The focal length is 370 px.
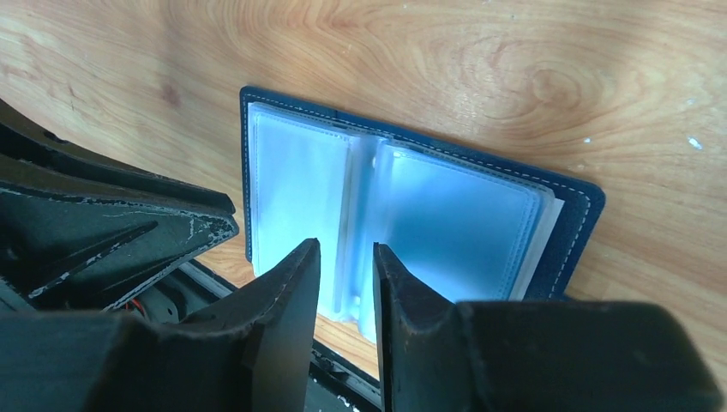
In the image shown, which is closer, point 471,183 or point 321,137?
point 471,183

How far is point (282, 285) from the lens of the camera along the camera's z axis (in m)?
0.097

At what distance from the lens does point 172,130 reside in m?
0.226

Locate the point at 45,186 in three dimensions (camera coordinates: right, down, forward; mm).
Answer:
(-113, -6, 131)

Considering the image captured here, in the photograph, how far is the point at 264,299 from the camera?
87 mm

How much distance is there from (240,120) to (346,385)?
0.174 metres

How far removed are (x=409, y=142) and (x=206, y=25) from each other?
12.2 centimetres

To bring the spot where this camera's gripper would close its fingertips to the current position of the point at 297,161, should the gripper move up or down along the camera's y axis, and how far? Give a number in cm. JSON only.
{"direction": "up", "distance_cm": 3.7}

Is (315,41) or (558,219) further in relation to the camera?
(315,41)

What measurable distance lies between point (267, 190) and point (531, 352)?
0.533 ft

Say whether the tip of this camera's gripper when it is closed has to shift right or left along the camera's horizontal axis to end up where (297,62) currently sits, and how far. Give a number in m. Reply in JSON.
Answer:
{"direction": "left", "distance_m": 0.021}

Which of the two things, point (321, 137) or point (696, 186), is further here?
point (321, 137)

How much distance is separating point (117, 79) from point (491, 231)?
252 millimetres

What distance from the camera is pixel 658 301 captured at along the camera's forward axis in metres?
0.116

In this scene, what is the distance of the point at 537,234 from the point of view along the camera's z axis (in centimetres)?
12.0

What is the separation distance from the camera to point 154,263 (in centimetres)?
16.8

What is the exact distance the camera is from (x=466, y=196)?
0.128 metres

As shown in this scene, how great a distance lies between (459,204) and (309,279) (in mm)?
59

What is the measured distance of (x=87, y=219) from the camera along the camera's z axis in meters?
0.147

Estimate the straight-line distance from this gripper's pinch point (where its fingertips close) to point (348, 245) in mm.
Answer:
15

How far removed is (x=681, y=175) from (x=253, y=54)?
168 mm

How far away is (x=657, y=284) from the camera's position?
0.375ft

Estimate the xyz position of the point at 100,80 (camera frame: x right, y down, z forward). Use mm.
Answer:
(-180, -86, 252)

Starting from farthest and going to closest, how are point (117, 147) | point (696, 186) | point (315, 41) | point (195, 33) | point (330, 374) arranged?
point (117, 147) → point (330, 374) → point (195, 33) → point (315, 41) → point (696, 186)

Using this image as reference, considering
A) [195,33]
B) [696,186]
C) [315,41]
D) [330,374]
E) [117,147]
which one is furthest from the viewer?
[117,147]

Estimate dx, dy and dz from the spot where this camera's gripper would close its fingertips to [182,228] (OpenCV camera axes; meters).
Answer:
(-0.075, -0.007, 0.018)

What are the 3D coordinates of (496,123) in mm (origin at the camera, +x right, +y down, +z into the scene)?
(46, -27, 124)
